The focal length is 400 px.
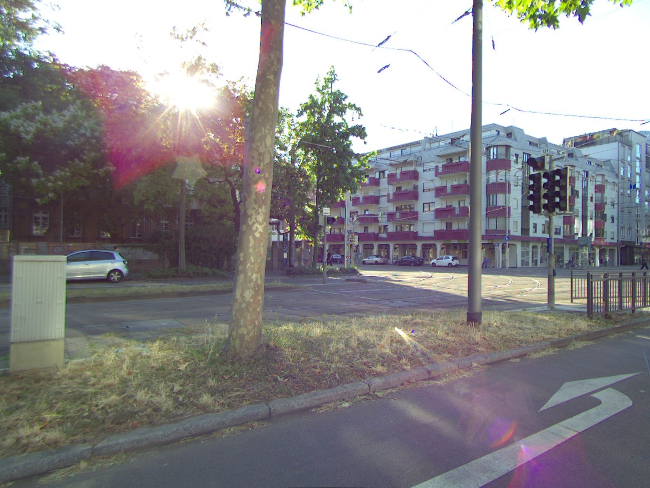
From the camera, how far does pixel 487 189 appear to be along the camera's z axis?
48.8 metres

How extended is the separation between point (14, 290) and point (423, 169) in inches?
2213

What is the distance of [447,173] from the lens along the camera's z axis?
5382 centimetres

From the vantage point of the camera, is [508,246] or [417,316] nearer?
[417,316]

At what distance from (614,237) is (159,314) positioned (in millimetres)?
81487

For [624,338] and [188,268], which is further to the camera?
[188,268]

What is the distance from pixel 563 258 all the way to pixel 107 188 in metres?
59.4

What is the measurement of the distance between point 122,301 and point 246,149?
8.95 metres

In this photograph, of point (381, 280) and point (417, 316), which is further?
point (381, 280)

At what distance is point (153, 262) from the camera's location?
2600cm

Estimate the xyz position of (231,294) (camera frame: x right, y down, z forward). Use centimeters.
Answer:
(-106, 55, 454)

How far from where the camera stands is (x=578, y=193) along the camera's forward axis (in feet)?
202

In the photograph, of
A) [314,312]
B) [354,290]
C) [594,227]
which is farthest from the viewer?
[594,227]

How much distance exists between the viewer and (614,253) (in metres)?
69.4

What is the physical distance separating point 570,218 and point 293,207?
4924cm

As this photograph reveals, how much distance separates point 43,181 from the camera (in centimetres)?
2084

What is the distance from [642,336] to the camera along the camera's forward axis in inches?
276

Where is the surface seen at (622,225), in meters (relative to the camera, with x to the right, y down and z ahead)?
(54.34, -3.30, 72.18)

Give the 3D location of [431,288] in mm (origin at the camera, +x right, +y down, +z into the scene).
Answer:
(4383, 1762, 16357)

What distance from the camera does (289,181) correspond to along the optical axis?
2715 centimetres

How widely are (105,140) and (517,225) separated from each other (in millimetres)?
47839

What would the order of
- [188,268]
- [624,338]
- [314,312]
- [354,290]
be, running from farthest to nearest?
[188,268], [354,290], [314,312], [624,338]

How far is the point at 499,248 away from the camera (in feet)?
175
